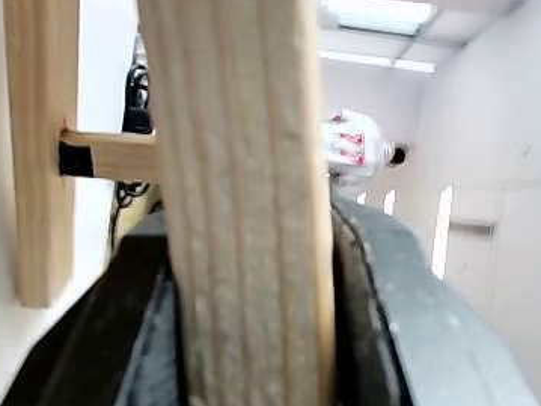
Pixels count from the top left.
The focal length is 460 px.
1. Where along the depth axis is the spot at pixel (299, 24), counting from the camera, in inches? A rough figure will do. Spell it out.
two inches
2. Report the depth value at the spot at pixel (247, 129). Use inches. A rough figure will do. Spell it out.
two inches
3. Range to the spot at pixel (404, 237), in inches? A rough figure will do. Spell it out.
three inches
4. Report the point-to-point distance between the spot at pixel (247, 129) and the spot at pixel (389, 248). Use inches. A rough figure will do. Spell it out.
one inch
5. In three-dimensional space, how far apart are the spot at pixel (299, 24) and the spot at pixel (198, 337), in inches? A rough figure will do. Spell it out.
two inches
